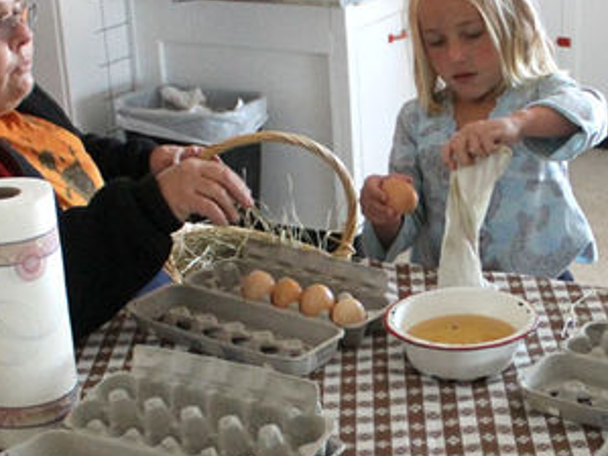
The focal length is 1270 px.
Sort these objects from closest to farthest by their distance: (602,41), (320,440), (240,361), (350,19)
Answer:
(320,440)
(240,361)
(350,19)
(602,41)

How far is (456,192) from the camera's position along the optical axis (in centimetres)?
182

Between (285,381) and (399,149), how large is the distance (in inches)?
34.7

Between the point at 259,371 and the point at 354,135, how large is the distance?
2.25 metres

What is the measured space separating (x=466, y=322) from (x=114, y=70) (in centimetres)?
245

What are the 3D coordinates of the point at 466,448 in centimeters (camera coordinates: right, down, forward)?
(18, 25, 142)

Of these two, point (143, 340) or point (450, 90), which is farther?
point (450, 90)

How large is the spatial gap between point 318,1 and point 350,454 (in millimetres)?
2332

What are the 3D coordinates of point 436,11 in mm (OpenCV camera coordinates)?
(219, -359, 2090)

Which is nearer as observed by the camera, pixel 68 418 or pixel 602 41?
pixel 68 418

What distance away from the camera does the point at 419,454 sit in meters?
1.41

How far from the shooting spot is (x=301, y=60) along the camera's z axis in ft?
12.2

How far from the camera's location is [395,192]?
191 centimetres

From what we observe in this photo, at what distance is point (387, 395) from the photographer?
155 cm

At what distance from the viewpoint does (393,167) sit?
228cm

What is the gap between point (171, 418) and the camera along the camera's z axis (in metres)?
1.43

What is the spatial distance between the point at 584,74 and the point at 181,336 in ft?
11.1

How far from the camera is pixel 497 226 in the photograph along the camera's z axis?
217cm

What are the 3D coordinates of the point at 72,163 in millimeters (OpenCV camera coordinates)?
(-389, -108, 2180)

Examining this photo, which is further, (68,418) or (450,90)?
(450,90)

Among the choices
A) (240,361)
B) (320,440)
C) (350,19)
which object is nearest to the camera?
(320,440)

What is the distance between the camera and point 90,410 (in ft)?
4.78

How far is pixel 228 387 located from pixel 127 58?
2.56 metres
